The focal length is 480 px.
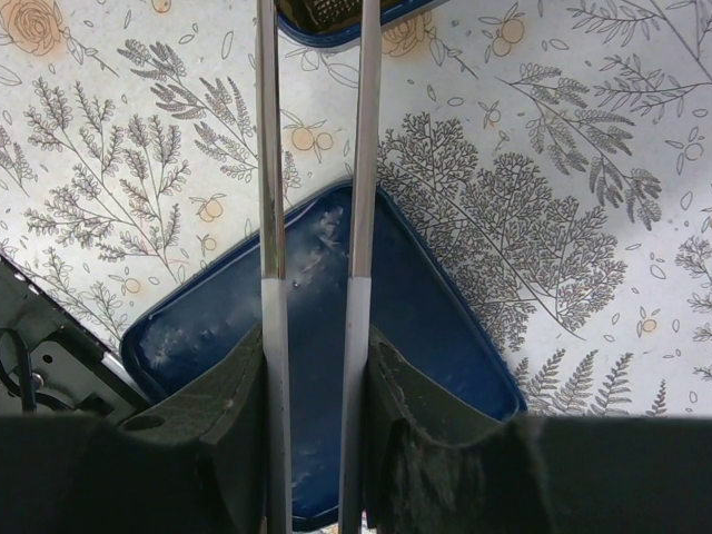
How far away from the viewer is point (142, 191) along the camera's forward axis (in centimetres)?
24.7

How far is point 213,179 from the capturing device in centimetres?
24.4

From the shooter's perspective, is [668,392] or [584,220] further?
[668,392]

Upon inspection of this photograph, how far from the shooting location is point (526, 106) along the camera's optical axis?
0.763 feet

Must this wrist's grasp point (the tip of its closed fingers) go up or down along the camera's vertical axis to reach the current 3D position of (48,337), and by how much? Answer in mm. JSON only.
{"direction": "down", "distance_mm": 22}

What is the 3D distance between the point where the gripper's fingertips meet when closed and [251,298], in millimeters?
129

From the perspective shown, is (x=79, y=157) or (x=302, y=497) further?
(x=302, y=497)

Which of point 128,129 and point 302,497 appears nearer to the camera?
point 128,129

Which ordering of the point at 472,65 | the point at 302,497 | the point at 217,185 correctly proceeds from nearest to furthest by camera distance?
the point at 472,65 → the point at 217,185 → the point at 302,497

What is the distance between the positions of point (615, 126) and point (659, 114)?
0.019 m

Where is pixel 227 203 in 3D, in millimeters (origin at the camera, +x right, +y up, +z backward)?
(-68, 34, -249)

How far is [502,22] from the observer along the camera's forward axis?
0.219 m

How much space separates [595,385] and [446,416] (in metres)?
0.252

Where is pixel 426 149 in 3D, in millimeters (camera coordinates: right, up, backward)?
(34, 58, -240)

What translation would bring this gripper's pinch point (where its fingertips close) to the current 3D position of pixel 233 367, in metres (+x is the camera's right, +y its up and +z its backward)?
(-0.014, -0.002, 0.048)

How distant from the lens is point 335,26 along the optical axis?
0.718 feet

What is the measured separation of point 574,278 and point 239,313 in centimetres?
18.4

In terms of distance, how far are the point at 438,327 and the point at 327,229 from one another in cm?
8.4

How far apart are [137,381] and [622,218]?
286mm

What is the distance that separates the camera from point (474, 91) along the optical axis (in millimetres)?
230

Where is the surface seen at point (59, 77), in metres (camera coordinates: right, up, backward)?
(-0.146, 0.093, -0.225)

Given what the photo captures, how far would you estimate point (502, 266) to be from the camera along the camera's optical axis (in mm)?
263

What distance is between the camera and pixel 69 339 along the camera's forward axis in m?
0.279

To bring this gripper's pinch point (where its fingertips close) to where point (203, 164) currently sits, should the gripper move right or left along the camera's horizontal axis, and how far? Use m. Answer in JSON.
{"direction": "left", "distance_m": 0.066}

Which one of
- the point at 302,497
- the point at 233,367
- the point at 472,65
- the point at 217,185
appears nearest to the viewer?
the point at 233,367

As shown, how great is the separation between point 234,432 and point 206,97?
202 mm

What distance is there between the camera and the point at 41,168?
0.241m
